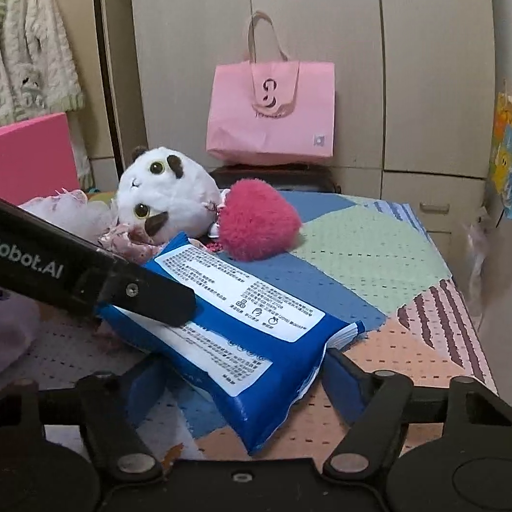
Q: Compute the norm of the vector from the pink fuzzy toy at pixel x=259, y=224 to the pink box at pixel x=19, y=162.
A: 233mm
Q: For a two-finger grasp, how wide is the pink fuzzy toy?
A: 57mm
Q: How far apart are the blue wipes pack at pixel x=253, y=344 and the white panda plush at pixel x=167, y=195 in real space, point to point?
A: 138mm
